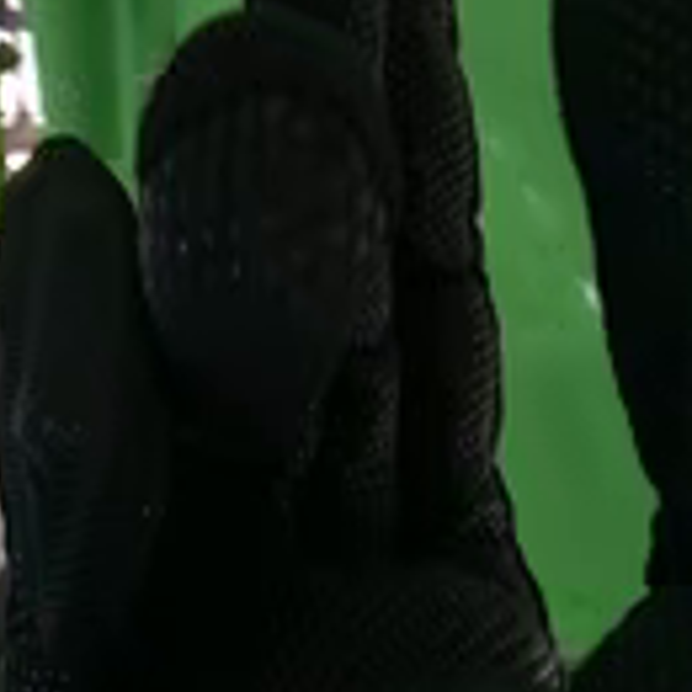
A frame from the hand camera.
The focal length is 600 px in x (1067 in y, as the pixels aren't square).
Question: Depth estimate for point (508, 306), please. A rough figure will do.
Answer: 1.2 m.

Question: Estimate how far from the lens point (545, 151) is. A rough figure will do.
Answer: 1.2 m.

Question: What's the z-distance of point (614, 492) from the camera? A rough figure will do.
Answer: 1.3 m.

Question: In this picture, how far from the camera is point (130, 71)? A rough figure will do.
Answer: 1.2 m.

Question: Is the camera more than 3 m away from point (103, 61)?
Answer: No.

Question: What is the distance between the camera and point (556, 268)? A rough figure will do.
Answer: 1.2 m.

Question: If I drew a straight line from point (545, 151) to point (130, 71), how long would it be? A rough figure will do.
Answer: 0.8 m.

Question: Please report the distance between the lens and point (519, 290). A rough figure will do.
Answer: 1.2 m.

